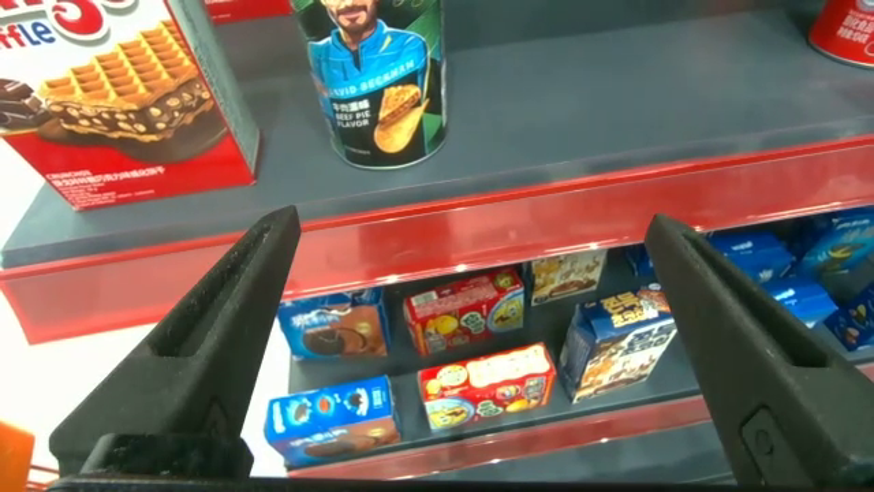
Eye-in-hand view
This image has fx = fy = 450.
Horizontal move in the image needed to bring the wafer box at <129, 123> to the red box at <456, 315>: right.
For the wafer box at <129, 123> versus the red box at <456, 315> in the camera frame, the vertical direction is up.
